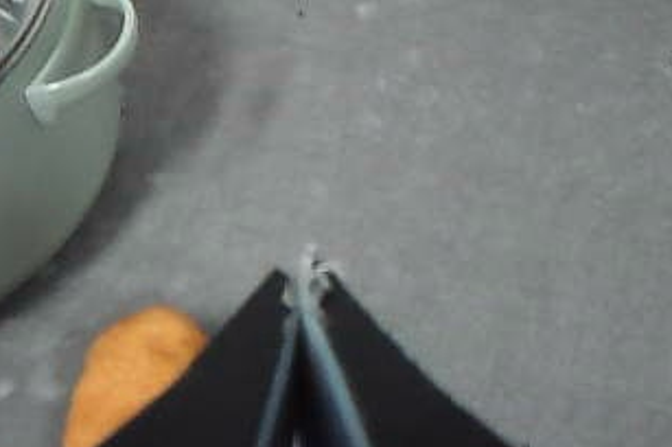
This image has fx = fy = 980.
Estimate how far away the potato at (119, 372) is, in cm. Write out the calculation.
Actual size ≈ 6.5 cm
Edge pixels: (64, 419), (189, 315)
Size in pixels = √((189 − 64)² + (419 − 315)²) = 163 px
Distance = focal length × actual size / size in pixels = 980 × 6.5 / 163 = 39.1 cm
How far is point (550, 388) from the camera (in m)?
0.440
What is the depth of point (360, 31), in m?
0.596
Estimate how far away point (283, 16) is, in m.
0.610
